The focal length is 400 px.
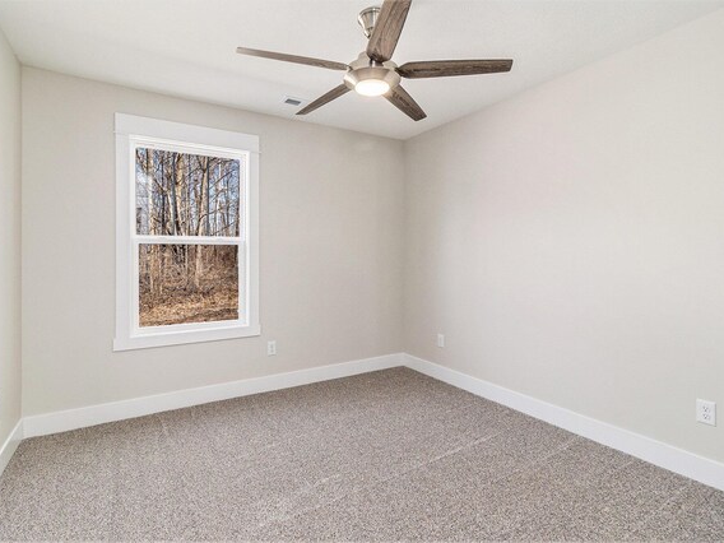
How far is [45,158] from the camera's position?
269 centimetres

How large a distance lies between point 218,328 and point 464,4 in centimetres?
292

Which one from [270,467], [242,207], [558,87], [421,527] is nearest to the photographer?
[421,527]

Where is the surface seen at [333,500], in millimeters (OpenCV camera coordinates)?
(-147, 1154, 2025)

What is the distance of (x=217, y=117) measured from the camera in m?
3.36

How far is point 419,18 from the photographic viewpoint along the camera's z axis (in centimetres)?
217

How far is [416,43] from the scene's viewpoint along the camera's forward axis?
2.42 metres

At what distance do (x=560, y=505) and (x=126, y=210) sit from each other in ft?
11.0

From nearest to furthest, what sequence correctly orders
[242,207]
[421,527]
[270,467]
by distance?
[421,527] < [270,467] < [242,207]

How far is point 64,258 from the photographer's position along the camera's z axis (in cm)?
277

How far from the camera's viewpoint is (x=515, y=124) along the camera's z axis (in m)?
3.23

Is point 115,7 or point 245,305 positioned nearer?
point 115,7

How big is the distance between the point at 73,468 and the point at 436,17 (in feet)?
10.6

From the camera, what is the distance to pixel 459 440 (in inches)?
107

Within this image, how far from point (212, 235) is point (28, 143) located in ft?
4.48

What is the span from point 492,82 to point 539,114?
438 millimetres

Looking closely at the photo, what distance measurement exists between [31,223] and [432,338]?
136 inches

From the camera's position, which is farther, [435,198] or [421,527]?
[435,198]

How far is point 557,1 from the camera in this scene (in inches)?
81.4

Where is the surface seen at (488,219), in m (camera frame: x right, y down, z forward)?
(1.09, -0.44, 3.51)

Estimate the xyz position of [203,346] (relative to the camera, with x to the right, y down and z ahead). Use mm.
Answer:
(-1344, 630, 3358)

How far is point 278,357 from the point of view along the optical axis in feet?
12.2

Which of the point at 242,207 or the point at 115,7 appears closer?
the point at 115,7
